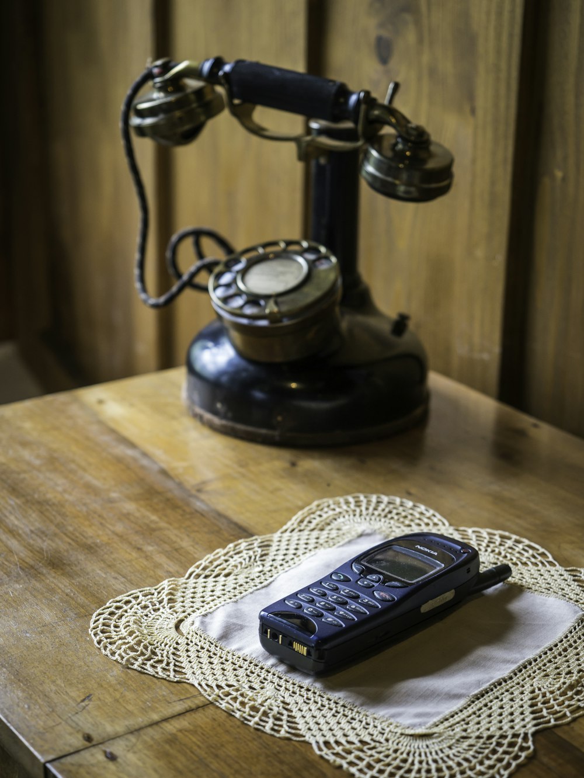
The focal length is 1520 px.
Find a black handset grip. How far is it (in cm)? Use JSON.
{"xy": [290, 90], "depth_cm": 101.7}
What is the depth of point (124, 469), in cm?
101.5
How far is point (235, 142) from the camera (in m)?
1.386
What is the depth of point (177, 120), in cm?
105.1
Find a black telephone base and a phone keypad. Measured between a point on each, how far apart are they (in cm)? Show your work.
Black telephone base: pixel (311, 388), depth ≈ 104.3 cm
Phone keypad: pixel (343, 597), depth ≈ 82.5 cm
Gap across the image ≈ 11.4 cm
Depth gap = 104.3 - 82.5 = 21.8 cm
Total distance = sqrt(gap across the image^2 + depth gap^2) = sqrt(11.4^2 + 21.8^2) = 24.6 cm
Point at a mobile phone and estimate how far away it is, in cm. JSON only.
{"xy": [372, 600], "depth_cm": 82.4}
